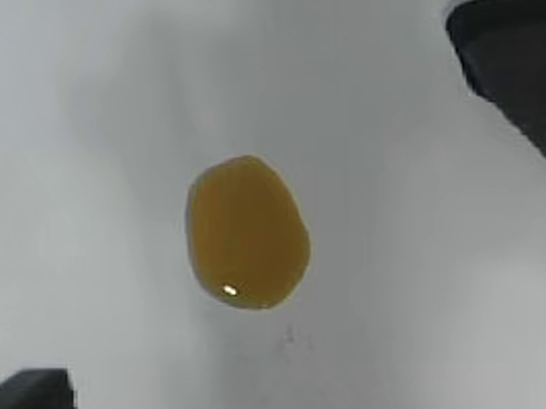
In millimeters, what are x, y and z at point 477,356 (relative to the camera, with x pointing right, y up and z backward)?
(53, -40, -270)

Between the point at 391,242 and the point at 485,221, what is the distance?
2.7cm

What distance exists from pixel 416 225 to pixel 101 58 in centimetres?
11.1

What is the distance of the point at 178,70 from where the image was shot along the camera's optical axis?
309mm

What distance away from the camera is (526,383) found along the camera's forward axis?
0.264m

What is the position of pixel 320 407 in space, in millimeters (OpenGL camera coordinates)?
(13, -56, -292)

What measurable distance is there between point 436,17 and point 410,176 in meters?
0.043

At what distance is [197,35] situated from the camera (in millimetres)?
305

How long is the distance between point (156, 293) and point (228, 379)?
1.33 inches

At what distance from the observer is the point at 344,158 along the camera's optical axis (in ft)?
0.937

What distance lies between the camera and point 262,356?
30.0 centimetres

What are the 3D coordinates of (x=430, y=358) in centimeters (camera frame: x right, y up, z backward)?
(4.2, -4.1, -27.6)

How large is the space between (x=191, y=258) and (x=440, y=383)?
8.0 cm

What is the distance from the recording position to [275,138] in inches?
11.61

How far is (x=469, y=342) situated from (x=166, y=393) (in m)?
0.095

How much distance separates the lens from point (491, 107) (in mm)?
265

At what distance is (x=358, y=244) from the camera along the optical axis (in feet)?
0.933

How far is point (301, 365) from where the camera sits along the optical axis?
0.294 meters
